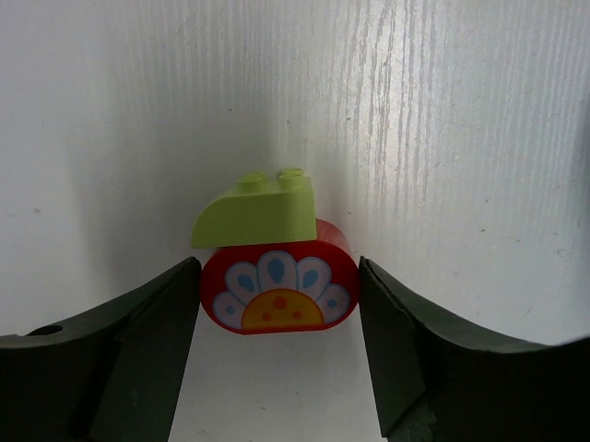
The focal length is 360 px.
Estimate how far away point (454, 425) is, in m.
0.066
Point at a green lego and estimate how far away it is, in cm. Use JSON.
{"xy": [263, 211], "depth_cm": 12.9}
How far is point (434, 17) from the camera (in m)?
0.139
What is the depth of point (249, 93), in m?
0.148
